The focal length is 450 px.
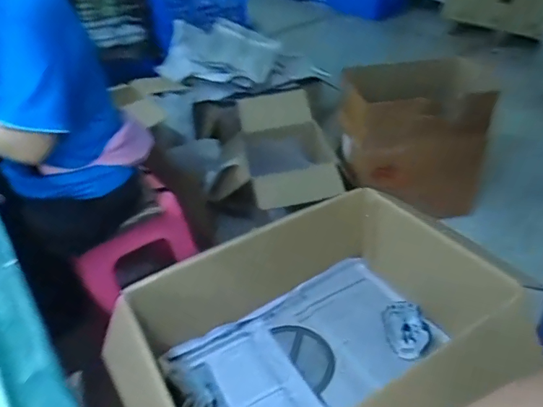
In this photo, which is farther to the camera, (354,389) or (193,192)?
(193,192)

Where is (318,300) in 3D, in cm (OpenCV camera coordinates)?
(9.6, 19.8, 91.3)

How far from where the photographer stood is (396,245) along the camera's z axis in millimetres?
888

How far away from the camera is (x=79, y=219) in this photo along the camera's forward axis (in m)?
1.066

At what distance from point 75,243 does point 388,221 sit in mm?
734

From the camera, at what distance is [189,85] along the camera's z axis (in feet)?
6.235

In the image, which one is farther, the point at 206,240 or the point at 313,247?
the point at 206,240

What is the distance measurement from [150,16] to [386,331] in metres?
1.992

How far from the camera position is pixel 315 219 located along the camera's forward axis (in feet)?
2.901

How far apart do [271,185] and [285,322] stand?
0.731 meters

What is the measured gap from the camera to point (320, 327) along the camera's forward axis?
2.869ft

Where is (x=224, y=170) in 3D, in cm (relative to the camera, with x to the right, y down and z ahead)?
(-17.2, -12.0, 163.3)

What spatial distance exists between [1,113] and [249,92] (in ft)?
4.171

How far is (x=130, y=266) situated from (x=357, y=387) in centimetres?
95.4

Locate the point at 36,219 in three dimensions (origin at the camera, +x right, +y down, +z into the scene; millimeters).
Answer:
(-533, 35, 1017)

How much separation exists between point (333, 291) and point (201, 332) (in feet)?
0.910

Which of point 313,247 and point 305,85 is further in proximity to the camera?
point 305,85

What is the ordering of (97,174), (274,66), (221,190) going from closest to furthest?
1. (97,174)
2. (221,190)
3. (274,66)

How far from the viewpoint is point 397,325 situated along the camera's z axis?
83.6 cm

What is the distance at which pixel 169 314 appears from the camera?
76.8 centimetres

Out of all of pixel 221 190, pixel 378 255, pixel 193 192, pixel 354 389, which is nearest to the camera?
pixel 354 389

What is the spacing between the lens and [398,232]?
2.842 feet

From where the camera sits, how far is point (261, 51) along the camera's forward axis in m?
2.157
